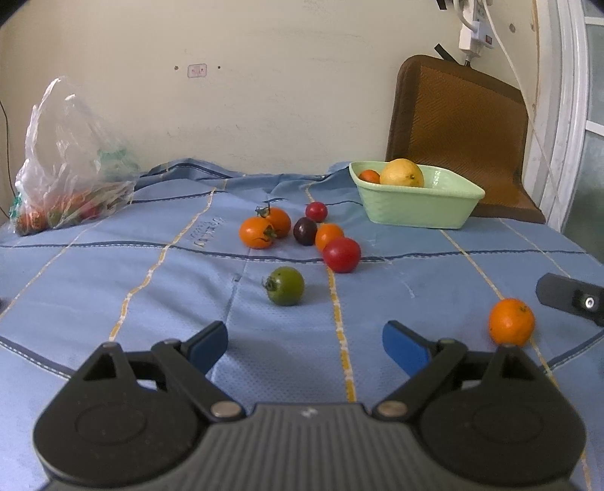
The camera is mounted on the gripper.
Question: Give your best guess for how wide the red fruit at pixel (x=340, y=253) is. Use cm. A rough figure will do. Just the number.
Answer: 3

Question: Compare the big yellow fruit at pixel (x=401, y=171) with the dark fruit at pixel (x=305, y=229): which one is closer to the camera?
Answer: dark fruit

Question: What is the distance between the big yellow fruit at pixel (x=401, y=171) and the dark fruit at pixel (x=305, y=229), measured point to point? Use cm. A rough figure will do. Just the number.
Answer: 18

Question: Need depth of the blue cloth from the camera. Use cm. A rough figure will do. Just the number.
Answer: 25

